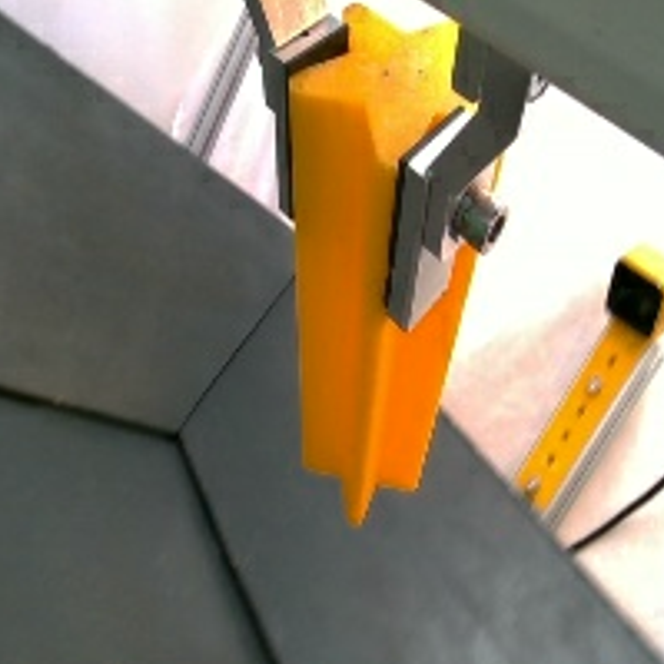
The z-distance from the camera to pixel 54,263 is 15 inches.
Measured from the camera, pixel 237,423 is 18 inches away.
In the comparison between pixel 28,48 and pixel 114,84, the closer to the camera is pixel 28,48.
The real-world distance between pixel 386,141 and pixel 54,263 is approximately 14 inches.
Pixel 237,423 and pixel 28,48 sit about 11 inches from each other.
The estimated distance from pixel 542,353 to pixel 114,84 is 32 inches.
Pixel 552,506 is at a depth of 17 inches.
